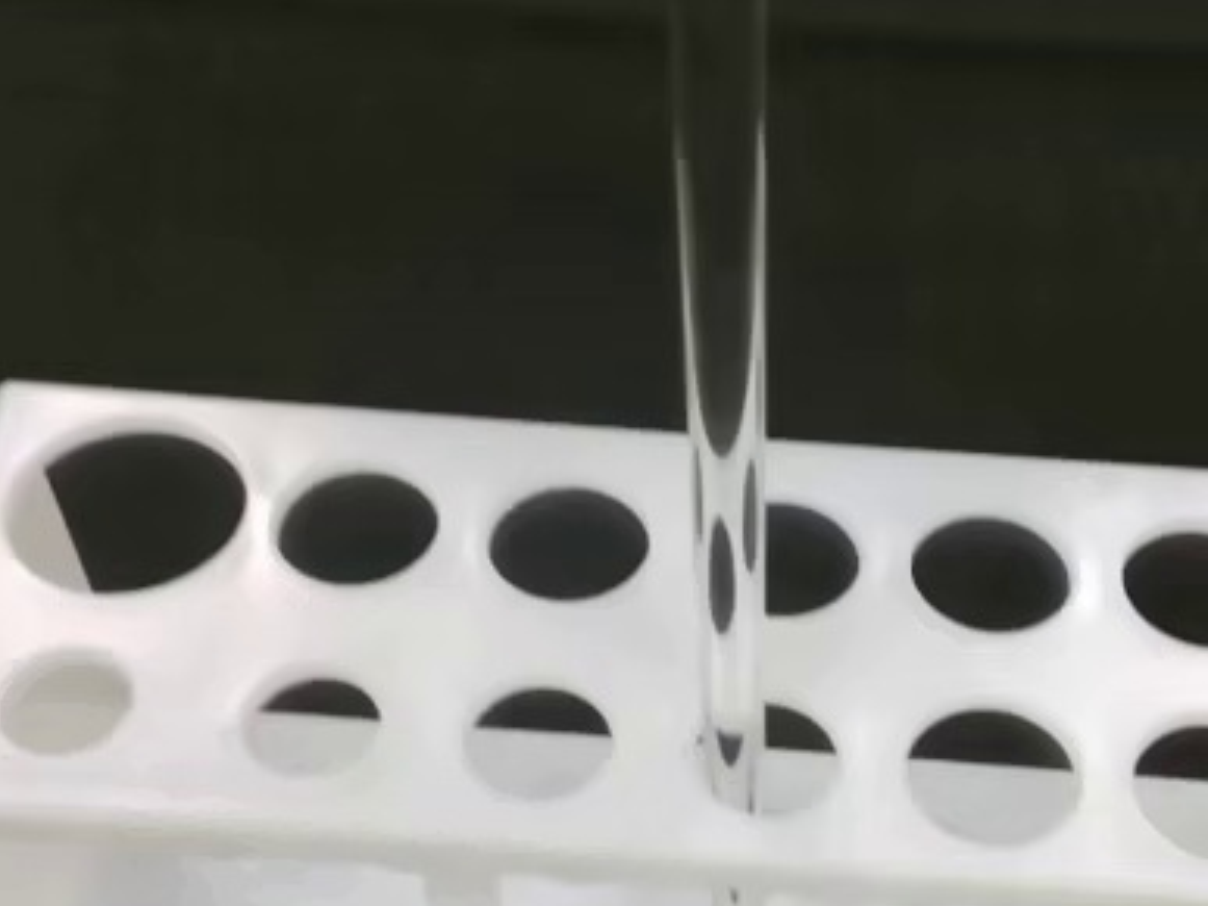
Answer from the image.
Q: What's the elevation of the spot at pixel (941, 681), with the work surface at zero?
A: It's 8.7 cm up.
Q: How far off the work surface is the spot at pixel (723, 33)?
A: Its height is 18.6 cm.
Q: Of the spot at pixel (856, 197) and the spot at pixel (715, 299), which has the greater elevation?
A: The spot at pixel (715, 299) is higher.
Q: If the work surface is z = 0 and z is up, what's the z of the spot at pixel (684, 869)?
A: It's 8.6 cm up.
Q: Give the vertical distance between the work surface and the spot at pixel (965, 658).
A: Its height is 8.7 cm.
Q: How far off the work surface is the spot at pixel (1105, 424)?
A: It's 0.0 cm up.
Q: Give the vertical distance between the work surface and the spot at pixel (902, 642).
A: Its height is 8.7 cm.
